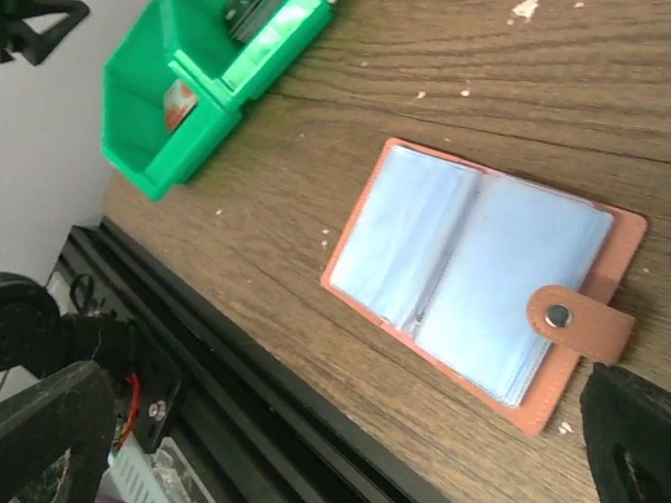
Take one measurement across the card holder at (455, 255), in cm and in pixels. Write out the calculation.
Actual size ~ 10.1 cm
Edge pixels: (443, 371), (534, 184)
Size in pixels = sqrt((534 - 443)**2 + (371 - 184)**2) = 208 px
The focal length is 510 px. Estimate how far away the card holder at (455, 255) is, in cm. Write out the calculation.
Distance = focal length * actual size / size in pixels = 510 * 10.1 / 208 = 24.8 cm
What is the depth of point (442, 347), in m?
0.243
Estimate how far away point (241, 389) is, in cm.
35.7
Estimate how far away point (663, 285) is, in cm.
20.1
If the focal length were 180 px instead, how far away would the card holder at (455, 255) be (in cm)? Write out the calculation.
Distance = focal length * actual size / size in pixels = 180 * 10.1 / 208 = 8.7 cm
